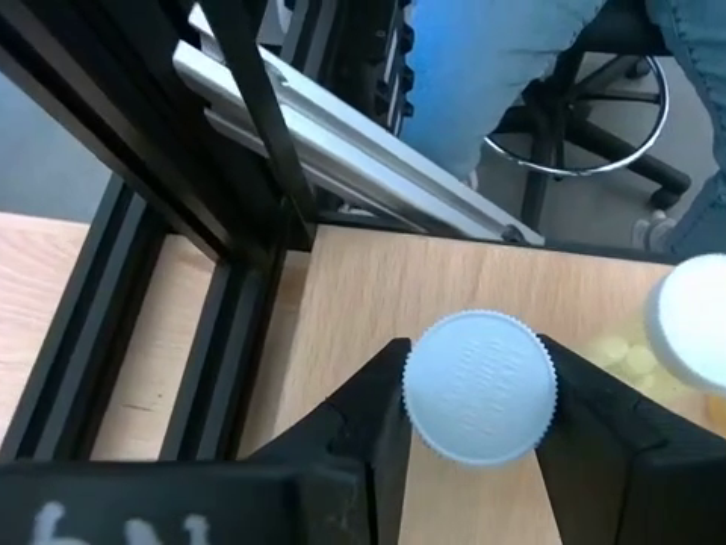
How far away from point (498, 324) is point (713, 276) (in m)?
0.043

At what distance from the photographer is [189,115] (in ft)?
0.423

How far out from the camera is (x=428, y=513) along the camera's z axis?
0.132 metres

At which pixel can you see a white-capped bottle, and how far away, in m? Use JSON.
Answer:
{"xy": [478, 383], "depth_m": 0.083}

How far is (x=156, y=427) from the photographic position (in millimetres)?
185

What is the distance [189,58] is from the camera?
0.120m

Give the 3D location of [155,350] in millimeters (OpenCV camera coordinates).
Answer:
(-78, 30, 195)

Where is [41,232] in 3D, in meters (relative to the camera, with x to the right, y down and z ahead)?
(-0.133, -0.017, 0.219)

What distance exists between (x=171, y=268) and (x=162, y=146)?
9.0 cm

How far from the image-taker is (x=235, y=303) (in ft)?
0.596

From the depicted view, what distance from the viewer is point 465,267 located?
0.510ft

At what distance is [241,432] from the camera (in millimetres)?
177

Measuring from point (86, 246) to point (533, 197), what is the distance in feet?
2.676

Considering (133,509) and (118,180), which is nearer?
(133,509)

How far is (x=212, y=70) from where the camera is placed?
0.399 feet

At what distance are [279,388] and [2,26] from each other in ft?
0.417

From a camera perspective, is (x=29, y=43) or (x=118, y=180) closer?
(x=29, y=43)

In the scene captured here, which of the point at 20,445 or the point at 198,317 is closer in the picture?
the point at 20,445
